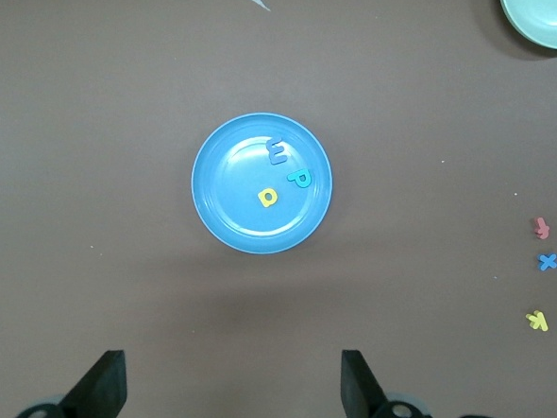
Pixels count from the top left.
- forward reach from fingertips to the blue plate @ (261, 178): 0.375 m
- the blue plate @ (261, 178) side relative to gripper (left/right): right
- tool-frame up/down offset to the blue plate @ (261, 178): 0.089 m up
